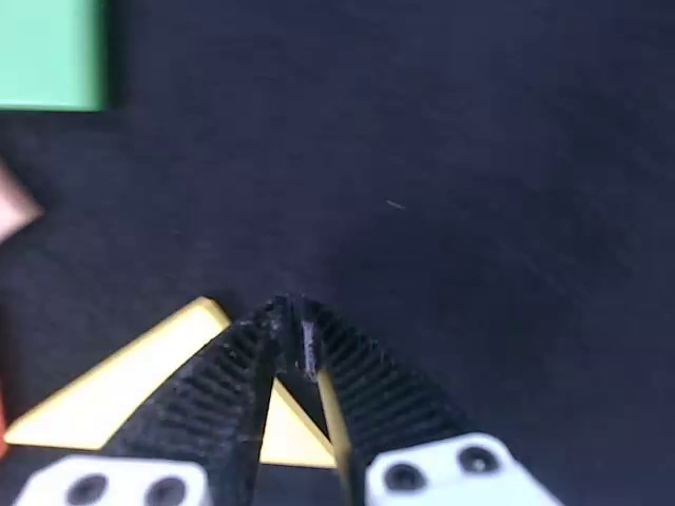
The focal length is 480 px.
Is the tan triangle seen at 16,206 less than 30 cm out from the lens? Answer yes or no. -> Yes.
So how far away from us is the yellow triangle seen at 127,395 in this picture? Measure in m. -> 0.142 m.
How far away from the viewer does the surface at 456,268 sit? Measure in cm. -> 14.4 cm.
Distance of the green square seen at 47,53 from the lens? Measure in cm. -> 10.8 cm.
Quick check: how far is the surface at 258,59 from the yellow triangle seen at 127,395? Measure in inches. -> 4.1 in.
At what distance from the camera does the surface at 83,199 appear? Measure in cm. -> 12.5 cm.
